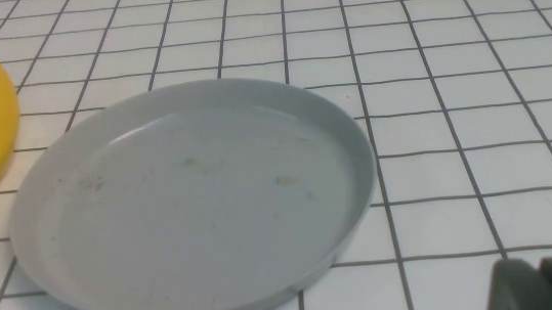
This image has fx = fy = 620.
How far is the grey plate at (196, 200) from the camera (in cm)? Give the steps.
Physical span ≈ 18.4 cm
Edges: (10, 233), (374, 177)
Apparent span = √((374 - 10)² + (233 - 177)²) = 368 px
Distance = focal length · physical span / apparent span = 620 · 18.4 / 368 = 31.0 cm
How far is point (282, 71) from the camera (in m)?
0.43
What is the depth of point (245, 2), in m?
0.52
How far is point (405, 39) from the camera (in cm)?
45.2
